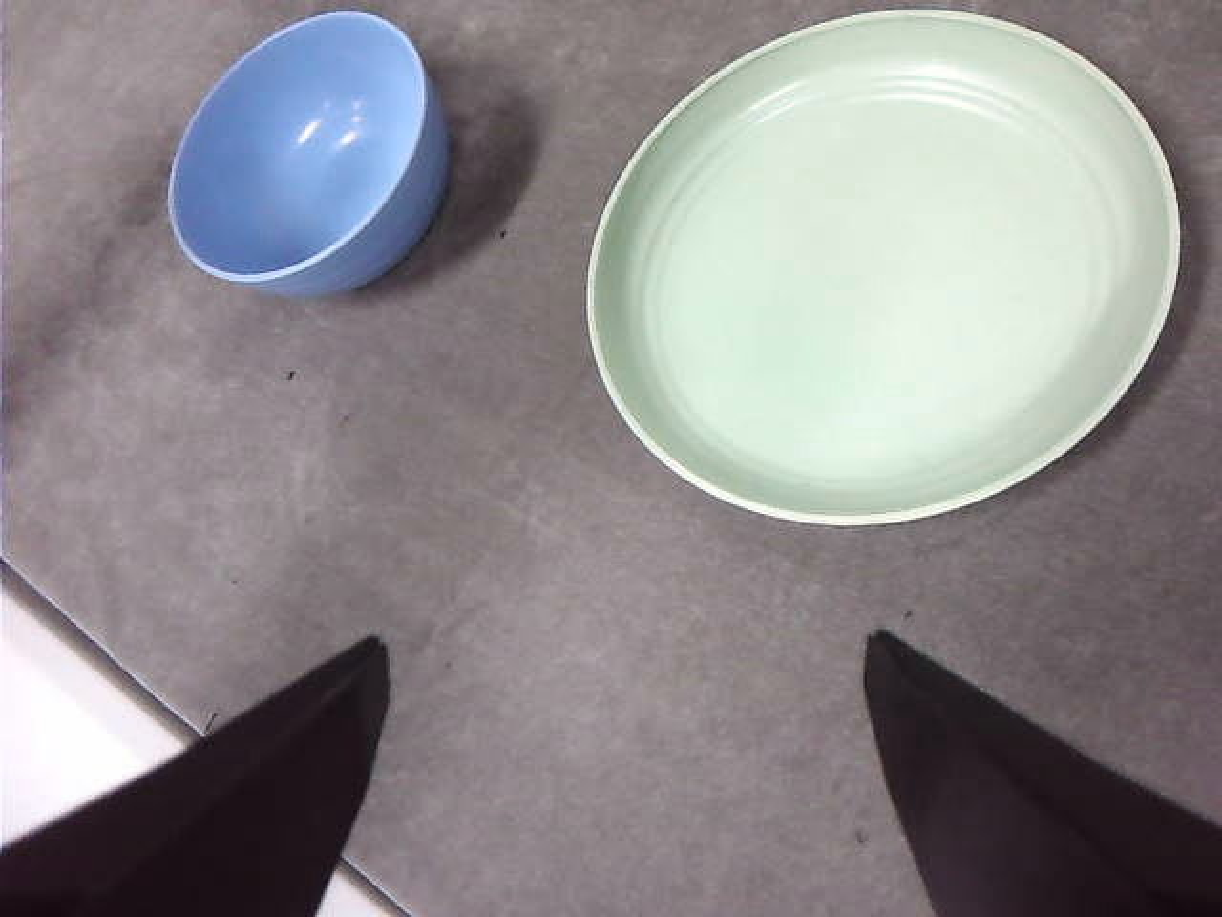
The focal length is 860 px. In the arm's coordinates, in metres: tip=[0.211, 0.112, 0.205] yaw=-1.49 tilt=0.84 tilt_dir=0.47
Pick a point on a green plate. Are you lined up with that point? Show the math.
Green plate: pixel (884, 258)
Where the gripper would land, going straight down: (840, 750)
Gap right in the image: about 0.032 m
Gap up in the image: about 0.175 m
Image right, in the arm's axes = (cos(yaw), sin(yaw)) = (cos(-1.49), sin(-1.49)) = (0.081, -0.997)
Image up, in the arm's axes = (-sin(yaw), cos(yaw)) = (0.997, 0.081)
Move = gap right * image right + gap up * image up = 0.032 * (0.081, -0.997) + 0.175 * (0.997, 0.081) = (0.177, -0.018) m
Target = tip + move = (0.211, 0.112) + (0.177, -0.018) = (0.388, 0.094) m
Length of the move = sqrt(0.177^2 + (-0.018)^2) = 0.178 m
Lined up (within 0.02 m)? 0.178 >= 0.02, so no
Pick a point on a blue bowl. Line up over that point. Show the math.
Blue bowl: pixel (308, 176)
Where the gripper would land, going straight down: (840, 750)
Gap right in the image: about -0.236 m
Gap up in the image: about 0.273 m
Image right, in the arm's axes = (cos(yaw), sin(yaw)) = (cos(-1.49), sin(-1.49)) = (0.081, -0.997)
Image up, in the arm's axes = (-sin(yaw), cos(yaw)) = (0.997, 0.081)
Move = gap right * image right + gap up * image up = -0.236 * (0.081, -0.997) + 0.273 * (0.997, 0.081) = (0.253, 0.257) m
Target = tip + move = (0.211, 0.112) + (0.253, 0.257) = (0.464, 0.369) m
Length of the move = sqrt(0.253^2 + 0.257^2) = 0.361 m
Already lined up (within 0.02 m)? 0.361 >= 0.02, so no
